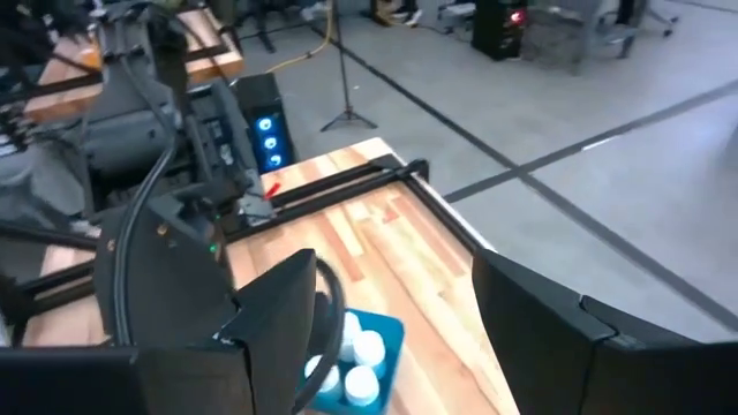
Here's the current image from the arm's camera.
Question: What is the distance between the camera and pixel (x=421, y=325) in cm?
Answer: ~57 centimeters

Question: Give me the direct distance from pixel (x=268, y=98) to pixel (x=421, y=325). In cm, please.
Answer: ~176 centimeters

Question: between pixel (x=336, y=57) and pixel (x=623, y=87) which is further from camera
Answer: Pixel (x=336, y=57)

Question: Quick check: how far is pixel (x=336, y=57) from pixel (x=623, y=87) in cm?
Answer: ~261 centimeters

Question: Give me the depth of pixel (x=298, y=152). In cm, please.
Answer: ~258 centimeters

